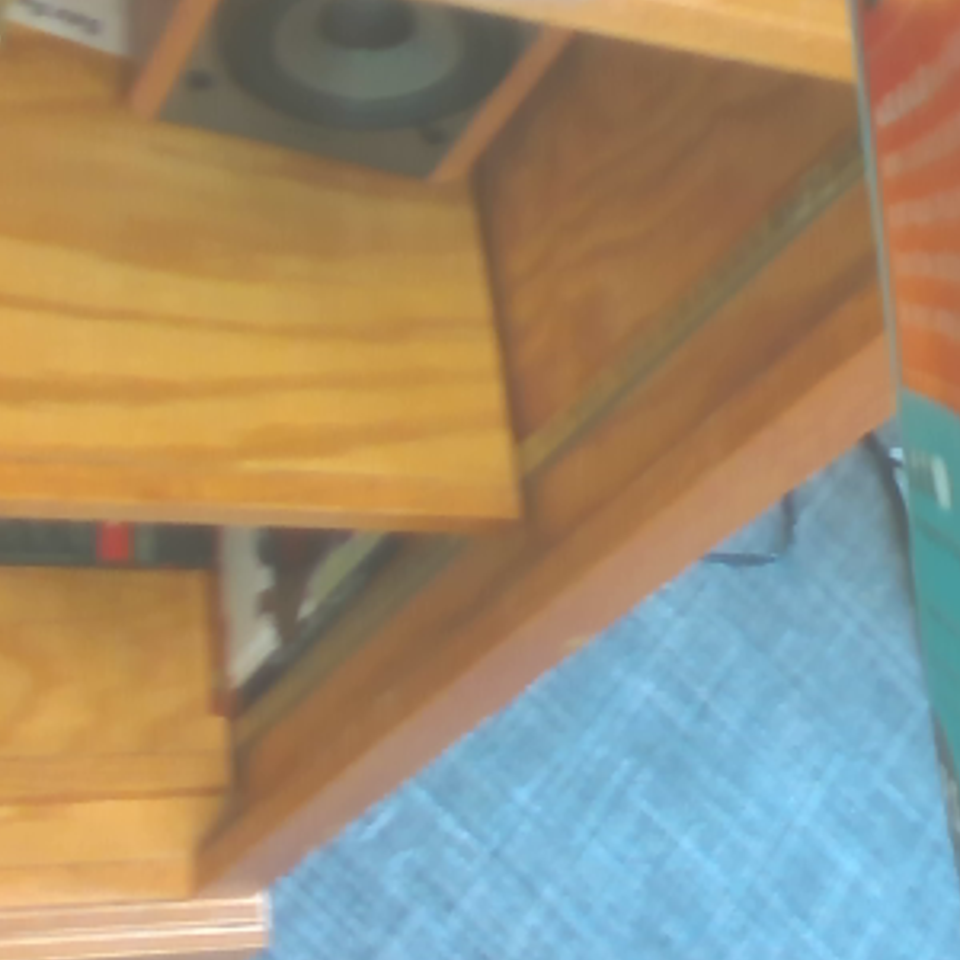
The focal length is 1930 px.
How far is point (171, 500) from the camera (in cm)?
73.1
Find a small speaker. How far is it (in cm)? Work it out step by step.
Location: (369, 78)
Opposite edges: (200, 37), (480, 102)
Size in the image = √((480 − 200)² + (102 − 37)²) = 287 px
Actual size ≈ 11.6 cm
Depth = focal length × actual size / size in the image = 1930 × 11.6 / 287 = 78.0 cm
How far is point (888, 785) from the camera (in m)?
1.361
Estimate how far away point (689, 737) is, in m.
1.298
